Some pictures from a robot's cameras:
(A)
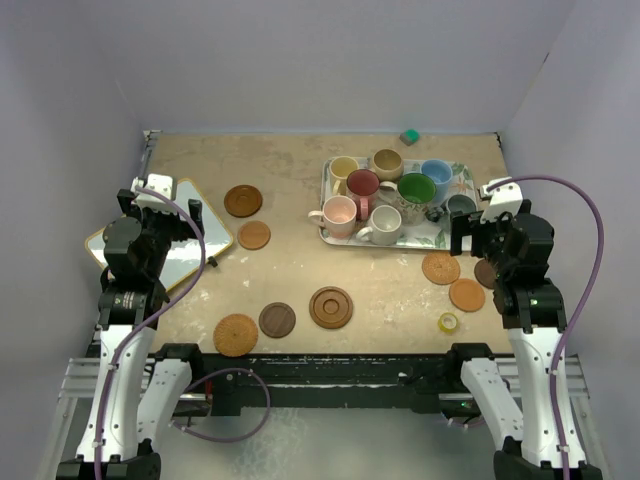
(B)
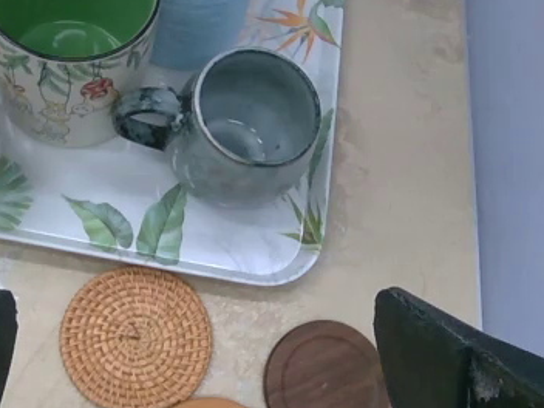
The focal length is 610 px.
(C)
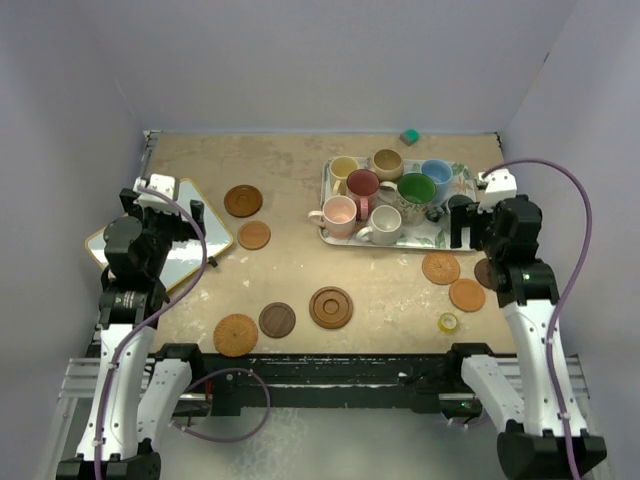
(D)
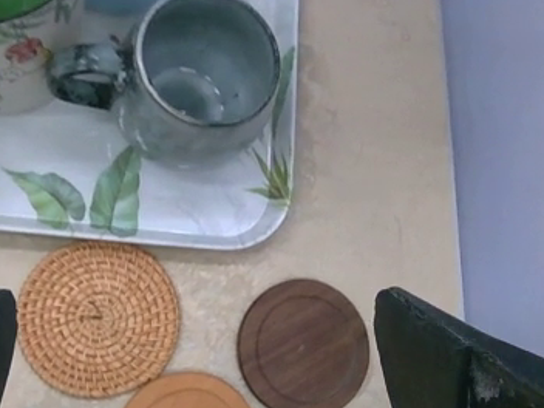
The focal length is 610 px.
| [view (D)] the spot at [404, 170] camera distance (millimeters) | 456 |
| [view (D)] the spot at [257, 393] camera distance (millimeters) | 378 |
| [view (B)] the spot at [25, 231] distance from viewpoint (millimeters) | 393 |
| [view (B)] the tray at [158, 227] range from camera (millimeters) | 420 |
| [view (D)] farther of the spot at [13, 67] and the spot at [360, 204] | spot at [360, 204] |
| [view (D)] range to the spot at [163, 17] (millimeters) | 341 |
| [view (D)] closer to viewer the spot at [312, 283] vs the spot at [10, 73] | spot at [10, 73] |
